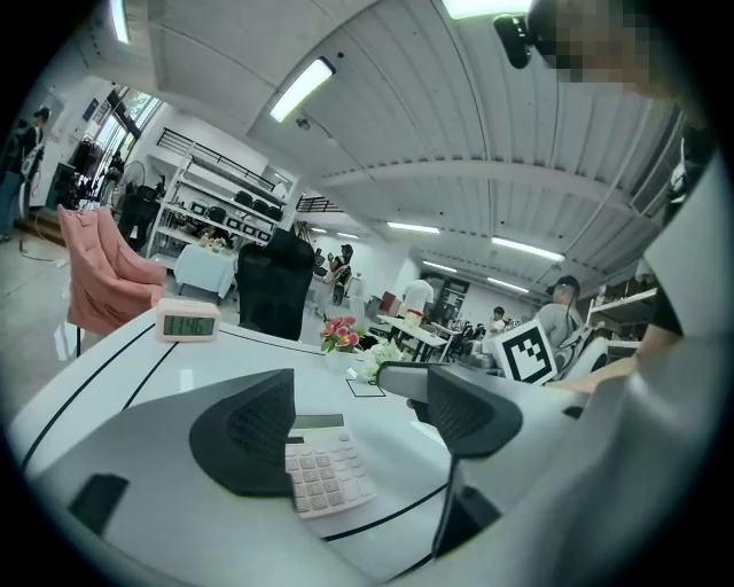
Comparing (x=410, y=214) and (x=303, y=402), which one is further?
(x=410, y=214)

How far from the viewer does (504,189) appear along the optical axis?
5.769 ft

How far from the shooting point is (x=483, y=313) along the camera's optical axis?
170.45 inches

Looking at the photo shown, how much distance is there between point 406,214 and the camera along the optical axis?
3.799 meters

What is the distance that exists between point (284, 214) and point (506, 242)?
13.286 ft

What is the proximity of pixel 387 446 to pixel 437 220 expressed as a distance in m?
4.017

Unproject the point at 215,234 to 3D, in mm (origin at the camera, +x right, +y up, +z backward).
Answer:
(-2584, 949, -2376)

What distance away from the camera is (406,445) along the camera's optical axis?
25.9 centimetres

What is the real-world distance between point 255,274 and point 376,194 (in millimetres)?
3341

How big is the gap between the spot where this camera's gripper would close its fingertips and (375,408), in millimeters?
321

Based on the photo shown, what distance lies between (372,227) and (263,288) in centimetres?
411.3

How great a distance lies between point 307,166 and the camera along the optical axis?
10.185 ft

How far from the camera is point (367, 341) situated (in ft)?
4.570

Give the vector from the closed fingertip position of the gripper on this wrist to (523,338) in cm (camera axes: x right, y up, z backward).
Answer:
(14.7, 0.5, -2.0)

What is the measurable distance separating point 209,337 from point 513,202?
3222 millimetres

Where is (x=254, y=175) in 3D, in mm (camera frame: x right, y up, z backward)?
(-4065, 4182, -5071)

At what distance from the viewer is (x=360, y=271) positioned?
504.0cm

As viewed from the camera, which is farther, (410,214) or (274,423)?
(410,214)

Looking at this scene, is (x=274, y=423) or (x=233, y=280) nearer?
(x=274, y=423)

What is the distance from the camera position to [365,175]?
2.705m

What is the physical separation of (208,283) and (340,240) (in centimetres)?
382.5

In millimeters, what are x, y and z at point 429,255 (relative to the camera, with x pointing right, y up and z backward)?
(1989, 1044, -5054)

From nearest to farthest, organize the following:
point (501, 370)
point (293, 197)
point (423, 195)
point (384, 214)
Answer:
point (501, 370)
point (423, 195)
point (293, 197)
point (384, 214)

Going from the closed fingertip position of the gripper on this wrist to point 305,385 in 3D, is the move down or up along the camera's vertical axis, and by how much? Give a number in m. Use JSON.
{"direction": "down", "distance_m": 0.160}

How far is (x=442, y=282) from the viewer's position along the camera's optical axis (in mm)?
4829

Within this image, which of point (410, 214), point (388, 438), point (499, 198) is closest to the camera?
point (388, 438)

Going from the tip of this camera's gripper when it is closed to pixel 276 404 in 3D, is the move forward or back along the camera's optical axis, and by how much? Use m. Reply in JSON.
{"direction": "back", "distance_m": 0.043}
